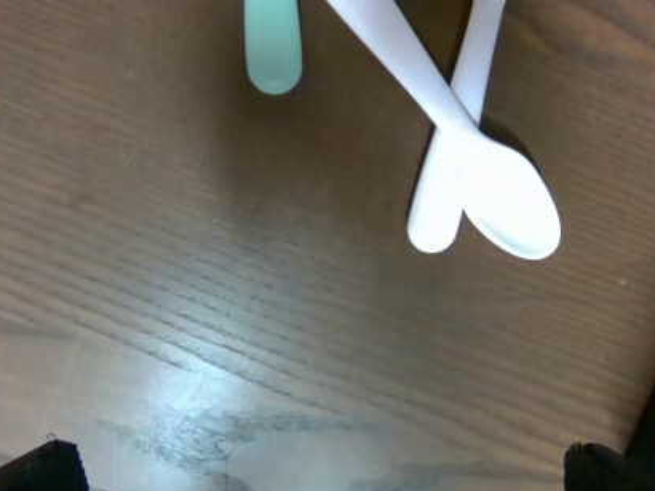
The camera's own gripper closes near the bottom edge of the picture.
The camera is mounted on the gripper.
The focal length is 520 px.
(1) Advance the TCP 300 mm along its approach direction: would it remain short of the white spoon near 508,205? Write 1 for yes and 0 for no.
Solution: 0
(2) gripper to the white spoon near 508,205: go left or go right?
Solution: right
